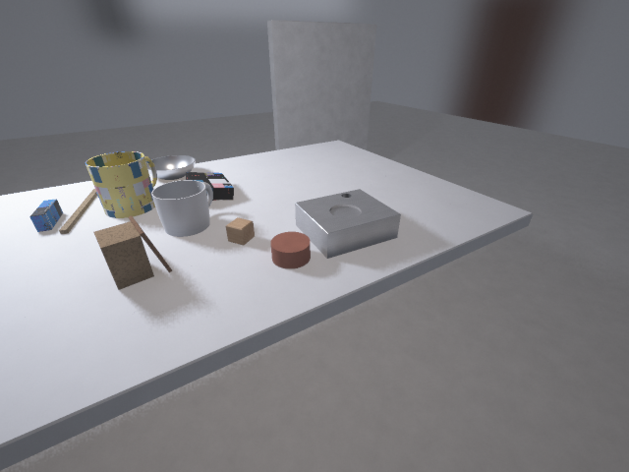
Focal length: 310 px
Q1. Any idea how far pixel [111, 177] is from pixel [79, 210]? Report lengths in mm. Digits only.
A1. 121

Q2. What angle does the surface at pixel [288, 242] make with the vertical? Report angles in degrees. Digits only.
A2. 90

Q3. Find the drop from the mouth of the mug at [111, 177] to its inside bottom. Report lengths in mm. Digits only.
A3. 97

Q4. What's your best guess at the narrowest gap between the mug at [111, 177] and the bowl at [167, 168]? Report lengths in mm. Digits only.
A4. 45

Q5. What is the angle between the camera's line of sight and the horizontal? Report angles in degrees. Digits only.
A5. 31

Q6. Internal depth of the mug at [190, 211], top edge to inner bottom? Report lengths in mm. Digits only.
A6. 69

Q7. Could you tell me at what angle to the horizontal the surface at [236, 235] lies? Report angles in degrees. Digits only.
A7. 90

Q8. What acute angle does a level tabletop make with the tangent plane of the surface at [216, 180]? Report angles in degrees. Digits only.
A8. 11

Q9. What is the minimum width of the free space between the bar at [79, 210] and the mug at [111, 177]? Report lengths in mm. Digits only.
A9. 38

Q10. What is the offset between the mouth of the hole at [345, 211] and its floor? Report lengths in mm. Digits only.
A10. 4

